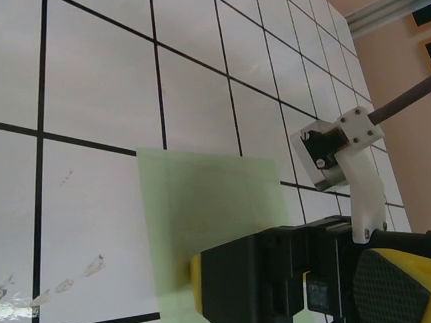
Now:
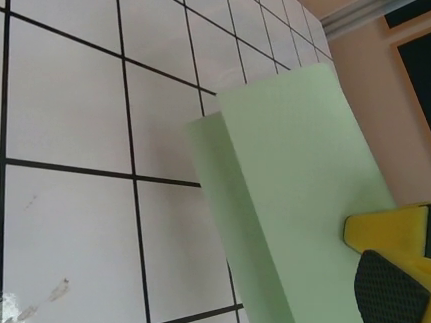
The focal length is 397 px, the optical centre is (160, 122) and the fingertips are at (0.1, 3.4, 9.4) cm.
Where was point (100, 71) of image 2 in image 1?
[133, 53]
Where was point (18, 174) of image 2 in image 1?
[54, 149]
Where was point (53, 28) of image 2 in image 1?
[89, 9]
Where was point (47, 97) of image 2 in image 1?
[82, 75]
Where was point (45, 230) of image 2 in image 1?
[81, 206]
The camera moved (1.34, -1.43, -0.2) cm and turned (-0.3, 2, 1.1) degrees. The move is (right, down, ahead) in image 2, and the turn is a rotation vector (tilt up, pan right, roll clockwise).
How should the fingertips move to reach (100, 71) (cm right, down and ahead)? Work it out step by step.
Match in image 1: (133, 53)
Lens distortion: small
With the camera's turn undone = (133, 53) rotated by (0.3, -2, -1.1) degrees = (118, 51)
Shift in y = 51 - 71 = -20 px
Pixels from centre = 51 - 122 = -71 px
Depth = (focal length * move down - pixels from centre * move ahead) / shift = (397 * (-1.43) - (-71) * (-0.2)) / (-20) = (-567.71 - 14.2) / (-20) = -581.91 / (-20) = 29.1 cm
Right of the camera = (x - centre x) * depth / focal length = (100 - 160) * 29.1 / 397 = -4.4 cm
Down from the camera = (y - centre y) * depth / focal length = (71 - 122) * 29.1 / 397 = -3.7 cm
From the fingertips = (right, down, depth) - fingertips = (-4.4, -3.7, 29.1) - (0.1, 3.4, 9.4) = (-4.5, -7.1, 19.7) cm
Is that point where the fingertips would close? no
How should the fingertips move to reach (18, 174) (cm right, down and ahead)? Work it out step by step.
Match in image 1: (54, 149)
Lens distortion: small
With the camera's turn undone = (54, 149) rotated by (0.3, -2, -1.1) degrees = (40, 149)
Shift in y = 149 - 174 = -25 px
Pixels from centre = 149 - 122 = 27 px
Depth = (focal length * move down - pixels from centre * move ahead) / shift = (397 * (-1.43) - 27 * (-0.2)) / (-25) = (-567.71 - (-5.4)) / (-25) = -562.31 / (-25) = 22.5 cm
Right of the camera = (x - centre x) * depth / focal length = (18 - 160) * 22.5 / 397 = -8.0 cm
Down from the camera = (y - centre y) * depth / focal length = (174 - 122) * 22.5 / 397 = 2.9 cm
From the fingertips = (right, down, depth) - fingertips = (-8.0, 2.9, 22.5) - (0.1, 3.4, 9.4) = (-8.1, -0.5, 13.1) cm
Is that point where the fingertips would close? no
